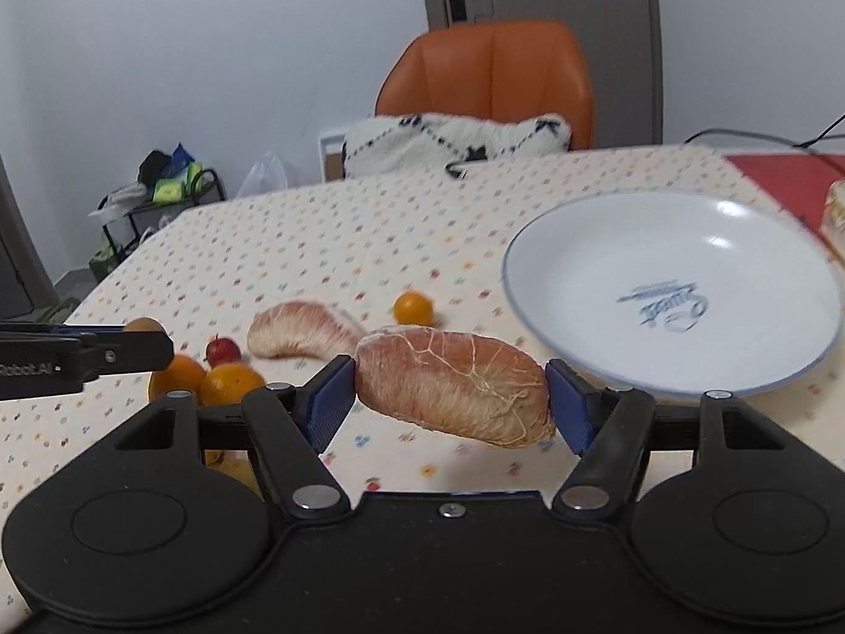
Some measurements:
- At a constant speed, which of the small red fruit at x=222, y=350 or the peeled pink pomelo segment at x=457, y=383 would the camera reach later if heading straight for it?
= the small red fruit
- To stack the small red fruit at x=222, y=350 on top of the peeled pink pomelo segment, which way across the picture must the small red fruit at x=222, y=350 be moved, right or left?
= right
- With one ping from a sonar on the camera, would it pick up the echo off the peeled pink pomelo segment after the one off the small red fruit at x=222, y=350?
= no
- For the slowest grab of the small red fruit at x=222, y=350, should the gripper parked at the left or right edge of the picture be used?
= right
